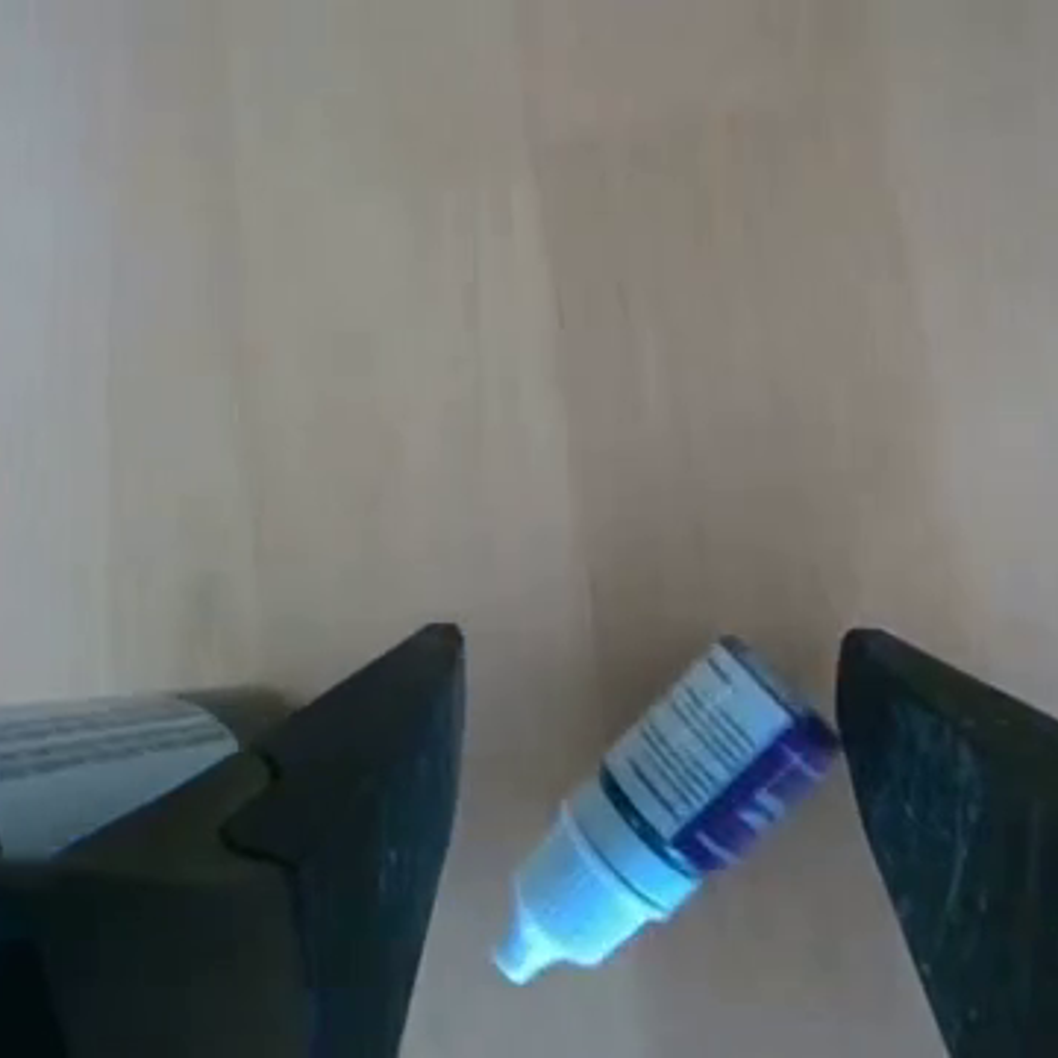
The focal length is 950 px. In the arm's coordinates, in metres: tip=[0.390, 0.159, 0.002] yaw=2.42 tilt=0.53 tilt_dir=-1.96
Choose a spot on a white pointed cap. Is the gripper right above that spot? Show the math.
White pointed cap: pixel (580, 891)
Where the gripper would land: (657, 693)
Gap right in the picture ≈ -0.007 m
Gap up in the picture ≈ -0.021 m
Picture right, in the arm's axes = (cos(yaw), sin(yaw)) = (cos(2.42), sin(2.42)) = (-0.751, 0.661)
Picture up, in the arm's axes = (-sin(yaw), cos(yaw)) = (-0.661, -0.751)
Move = gap right × picture right + gap up × picture up = -0.007 × (-0.751, 0.661) + (-0.021) × (-0.661, -0.751) = (0.019, 0.011) m
New position = tip + move = (0.390, 0.159) + (0.019, 0.011) = (0.409, 0.170) m
Distance to move = √(0.019² + 0.011²) = 0.022 m
Lined up (within 0.02 m)? 0.022 ≥ 0.02, so no
